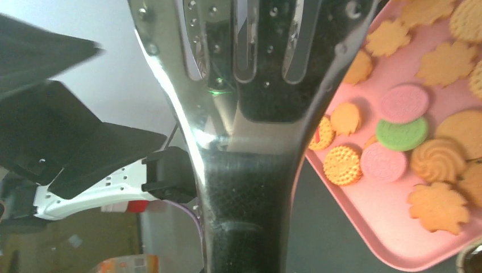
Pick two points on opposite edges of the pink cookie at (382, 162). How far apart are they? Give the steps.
Actual size ~ 3.3 cm
Edges: (376, 179), (388, 149)
Apparent size = sqrt((388 - 376)**2 + (179 - 149)**2) = 32 px
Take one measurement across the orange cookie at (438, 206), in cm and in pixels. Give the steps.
Actual size ~ 4.0 cm
Edges: (423, 226), (453, 190)
Apparent size = sqrt((453 - 423)**2 + (226 - 190)**2) = 47 px
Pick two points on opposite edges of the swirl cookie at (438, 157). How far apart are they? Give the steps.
Actual size ~ 3.6 cm
Edges: (438, 181), (439, 139)
Apparent size = sqrt((439 - 438)**2 + (181 - 139)**2) = 42 px
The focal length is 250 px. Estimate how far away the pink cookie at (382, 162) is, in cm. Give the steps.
Distance from the camera = focal length * actual size / apparent size = 250 * 3.3 / 32 = 25.8 cm
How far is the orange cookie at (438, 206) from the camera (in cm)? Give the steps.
Distance from the camera = focal length * actual size / apparent size = 250 * 4.0 / 47 = 21.3 cm
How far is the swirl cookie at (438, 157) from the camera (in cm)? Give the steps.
Distance from the camera = focal length * actual size / apparent size = 250 * 3.6 / 42 = 21.4 cm
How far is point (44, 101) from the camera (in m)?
0.179
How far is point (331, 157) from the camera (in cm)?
30.1
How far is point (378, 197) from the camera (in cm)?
25.8
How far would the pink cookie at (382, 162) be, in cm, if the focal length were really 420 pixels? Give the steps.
Distance from the camera = focal length * actual size / apparent size = 420 * 3.3 / 32 = 43.3 cm
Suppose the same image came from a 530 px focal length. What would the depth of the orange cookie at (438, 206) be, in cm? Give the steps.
Distance from the camera = focal length * actual size / apparent size = 530 * 4.0 / 47 = 45.1 cm
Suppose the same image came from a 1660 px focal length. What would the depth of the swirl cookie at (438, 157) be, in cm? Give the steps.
Distance from the camera = focal length * actual size / apparent size = 1660 * 3.6 / 42 = 142.3 cm
